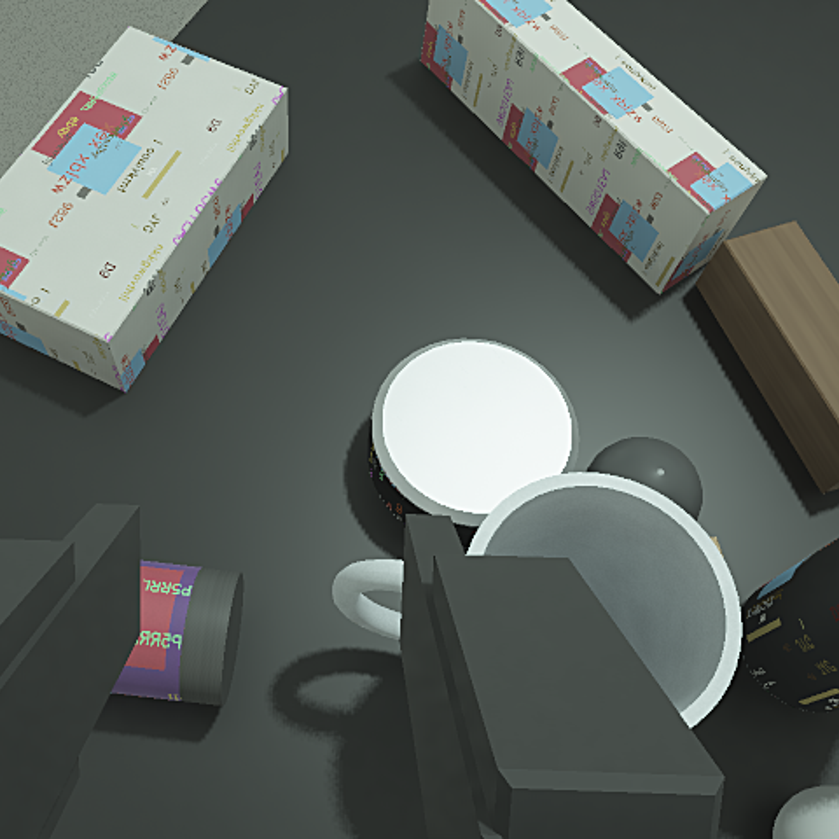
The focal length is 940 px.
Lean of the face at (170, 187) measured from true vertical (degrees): 90
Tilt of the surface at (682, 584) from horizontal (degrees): 88
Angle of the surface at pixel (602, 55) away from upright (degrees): 90
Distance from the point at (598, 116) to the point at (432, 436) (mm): 169
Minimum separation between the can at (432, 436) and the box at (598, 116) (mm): 89
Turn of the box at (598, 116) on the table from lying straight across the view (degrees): 52
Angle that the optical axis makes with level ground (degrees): 63
